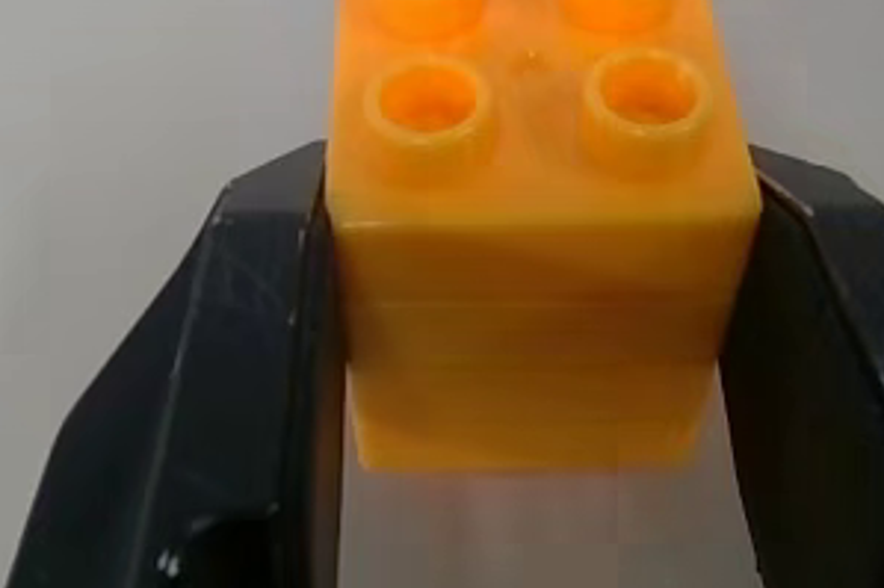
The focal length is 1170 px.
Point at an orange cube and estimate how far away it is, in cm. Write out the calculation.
Location: (542, 205)
Edge pixels: (326, 202), (755, 189)
Span in the image = sqrt((755 - 326)**2 + (202 - 189)**2) = 429 px
True span ~ 2.9 cm
Distance = focal length * true span / span in the image = 1170 * 2.9 / 429 = 7.9 cm
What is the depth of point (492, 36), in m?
0.092
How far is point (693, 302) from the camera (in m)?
0.085
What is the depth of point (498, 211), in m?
0.079
